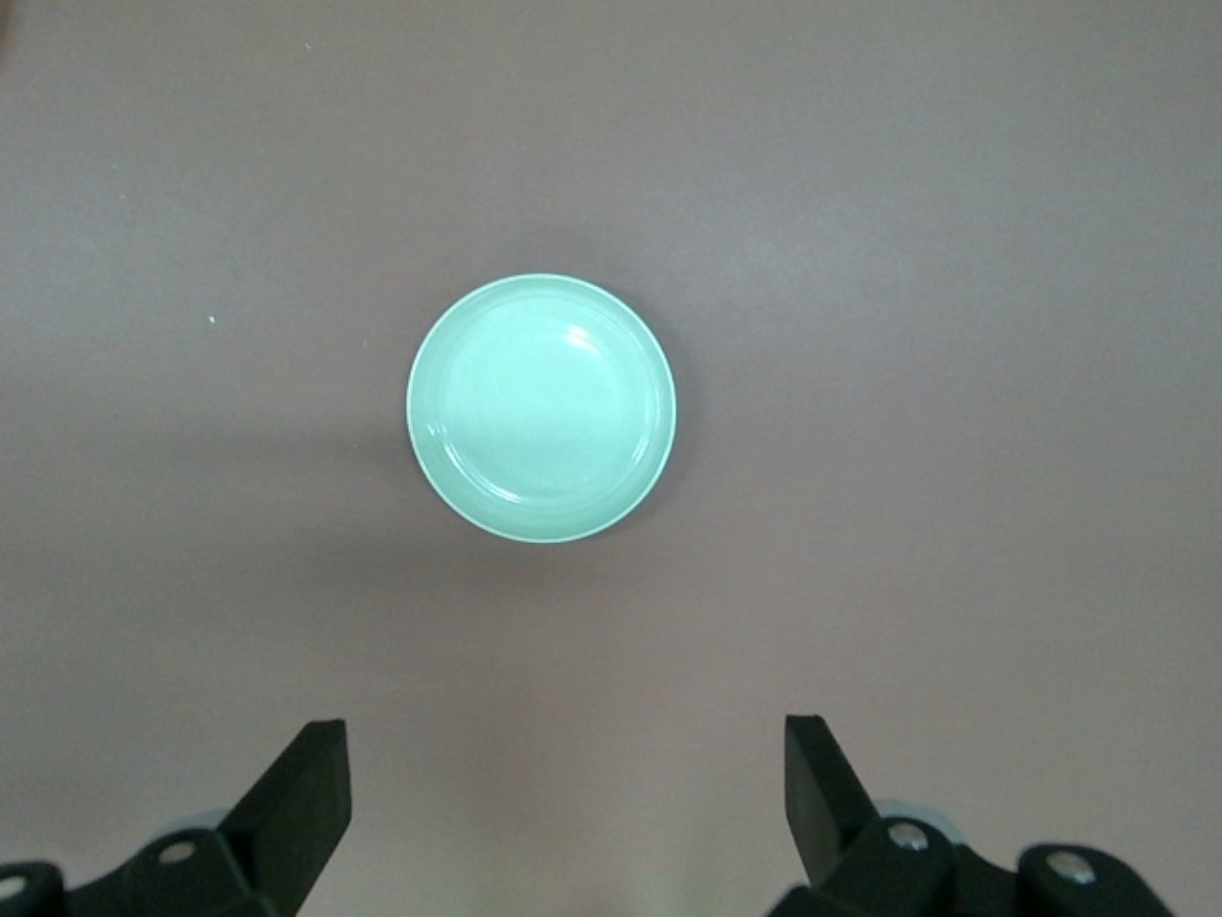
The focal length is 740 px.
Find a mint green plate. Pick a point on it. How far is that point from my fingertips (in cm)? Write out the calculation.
Where the fingertips would meet: pixel (566, 730), depth ≈ 16.4 cm
Mint green plate: pixel (541, 386), depth ≈ 55.8 cm
Forward = object depth - fingertip depth = 55.8 - 16.4 = 39.4 cm
Right of the fingertips ≈ -4.5 cm
Down from the fingertips ≈ -11.6 cm
Straight-line distance = √(forward² + right² + down²) = √(39.4² + (-4.5)² + (-11.6)²) = 41.3 cm
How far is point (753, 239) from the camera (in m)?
0.54
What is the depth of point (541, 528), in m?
0.57
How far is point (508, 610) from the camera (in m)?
0.59
